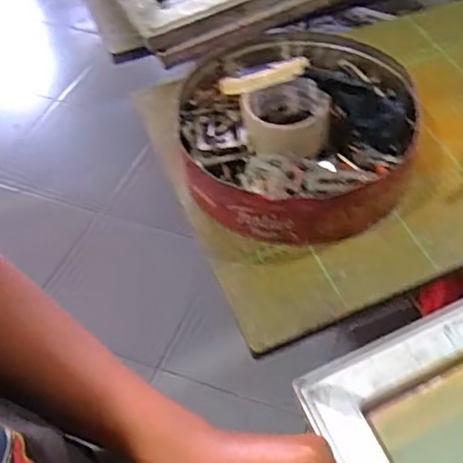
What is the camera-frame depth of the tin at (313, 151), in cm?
67.0
